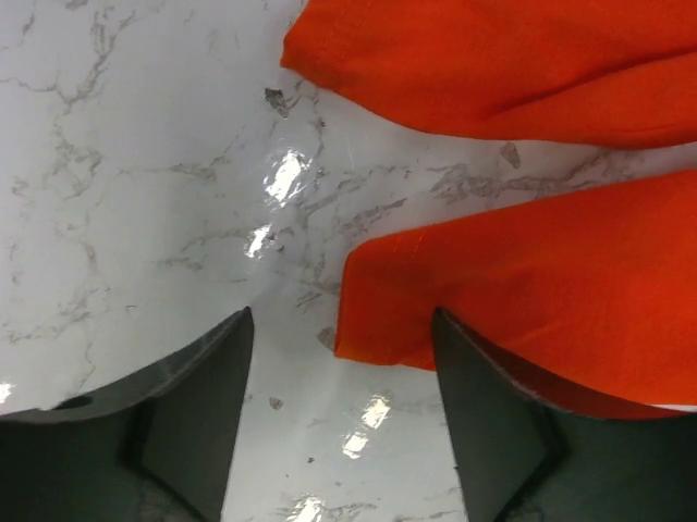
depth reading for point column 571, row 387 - 8.1 centimeters
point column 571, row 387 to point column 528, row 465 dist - 1.9 centimeters
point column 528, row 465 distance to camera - 7.1 centimeters
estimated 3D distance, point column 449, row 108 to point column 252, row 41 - 6.8 centimeters
